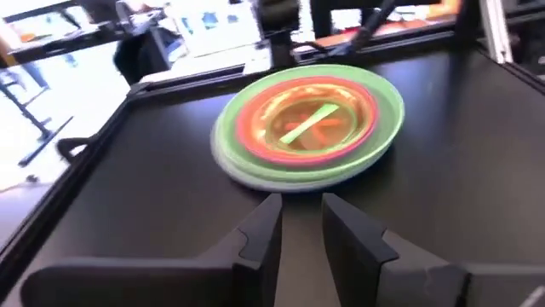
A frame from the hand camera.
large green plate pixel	<385, 119>
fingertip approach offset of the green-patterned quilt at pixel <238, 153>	no green-patterned quilt in view
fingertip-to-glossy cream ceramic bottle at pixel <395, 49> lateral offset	glossy cream ceramic bottle not found
